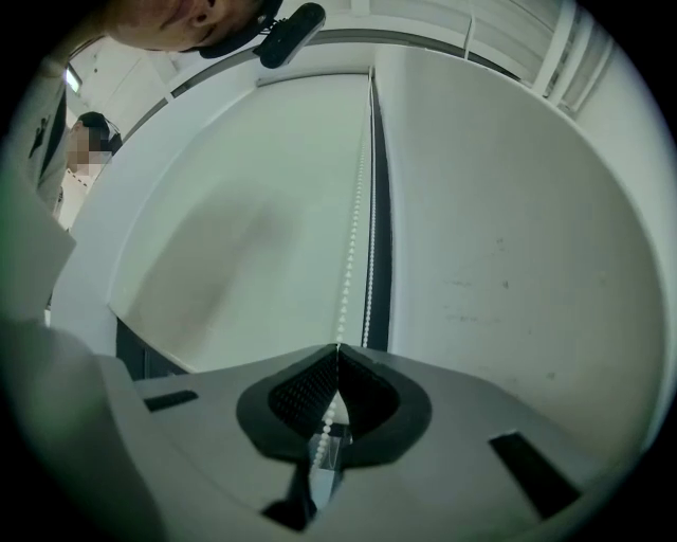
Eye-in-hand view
Input: Quick check: how far is the spot at column 286, row 320 from the spot at column 213, row 315 (centimetres)? Tell me briefly.
Output: Estimated: 11.8cm.
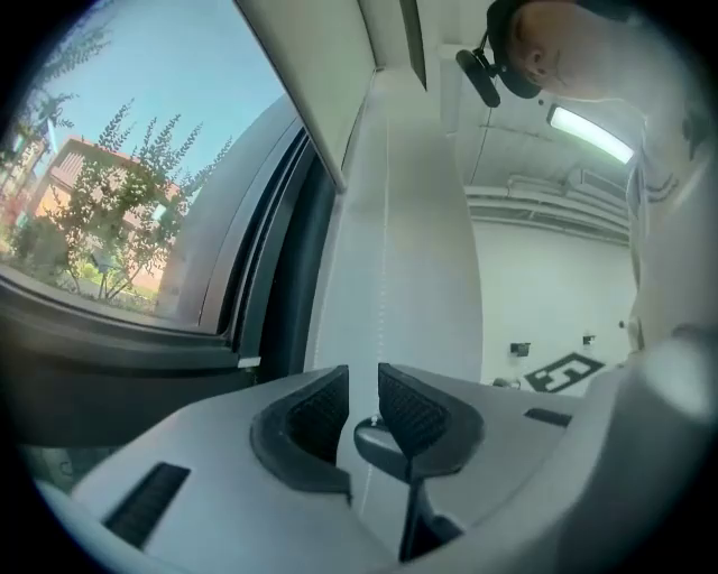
Input: Quick check: how far is the spot at column 352, row 283 from the spot at column 260, row 218 (centimetres)? Tell me briefly.
Output: Estimated: 15.9cm.
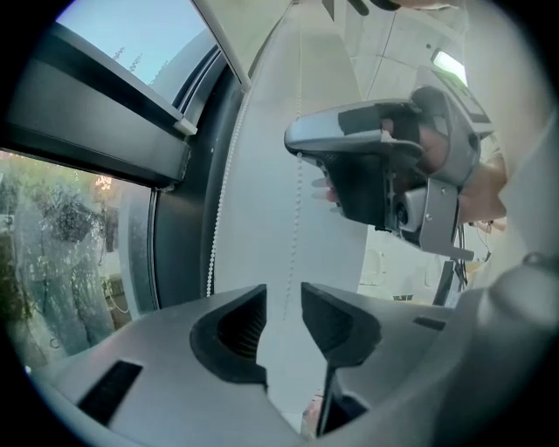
Input: Quick check: how far is the spot at column 366, row 120 from the spot at column 338, row 147 (centimetres)? Tell me briefly.
Output: Estimated: 3.1cm.
